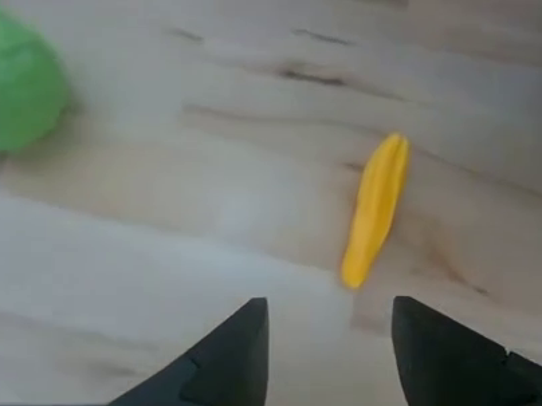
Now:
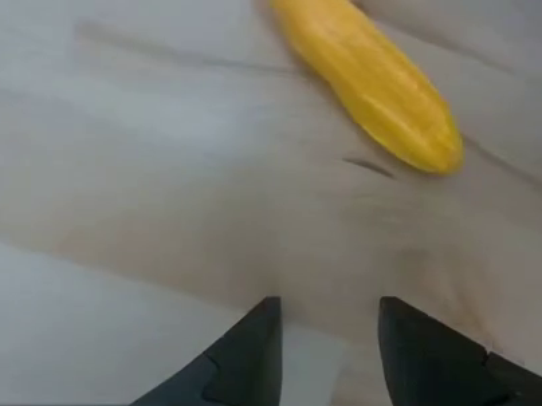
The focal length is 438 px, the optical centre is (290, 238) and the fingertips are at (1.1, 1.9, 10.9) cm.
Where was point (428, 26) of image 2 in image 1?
[378, 87]
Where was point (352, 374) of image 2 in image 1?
[366, 301]
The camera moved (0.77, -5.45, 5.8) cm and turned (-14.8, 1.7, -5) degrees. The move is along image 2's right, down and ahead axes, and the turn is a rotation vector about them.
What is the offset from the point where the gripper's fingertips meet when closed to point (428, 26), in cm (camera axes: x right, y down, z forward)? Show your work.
Same point in image 1: (378, 87)
Lens distortion: small
Without the rotation = (378, 87) rotated by (14.8, -1.7, 5) degrees = (395, -44)
Disparity in y = -44 - 26 = -70 px
Pixels from centre = -44 - 238 = -282 px
Depth = (focal length * move down - pixels from centre * move ahead) / disparity = (438 * (-5.45) - (-282) * 5.8) / (-70) = (-2387.1 - (-1635.6)) / (-70) = -751.5 / (-70) = 10.7 cm
Right of the camera = (x - centre x) * depth / focal length = (428 - 290) * 10.7 / 438 = 3.4 cm
Down from the camera = (y - centre y) * depth / focal length = (26 - 238) * 10.7 / 438 = -5.2 cm
From the fingertips = (right, down, depth) - fingertips = (3.4, -5.2, 10.7) - (1.1, 1.9, 10.9) = (2.3, -7.1, -0.2) cm
Between the fingers? no
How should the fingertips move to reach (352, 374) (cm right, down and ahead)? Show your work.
Same point in image 1: (366, 301)
Lens distortion: small
Without the rotation = (366, 301) rotated by (14.8, -1.7, 5) degrees = (351, 193)
Disparity in y = 193 - 374 = -181 px
Pixels from centre = 193 - 238 = -45 px
Depth = (focal length * move down - pixels from centre * move ahead) / disparity = (438 * (-5.45) - (-45) * 5.8) / (-181) = (-2387.1 - (-261)) / (-181) = -2126.1 / (-181) = 11.7 cm
Right of the camera = (x - centre x) * depth / focal length = (352 - 290) * 11.7 / 438 = 1.7 cm
Down from the camera = (y - centre y) * depth / focal length = (374 - 238) * 11.7 / 438 = 3.6 cm
From the fingertips = (right, down, depth) - fingertips = (1.7, 3.6, 11.7) - (1.1, 1.9, 10.9) = (0.6, 1.7, 0.8) cm
Between the fingers? no
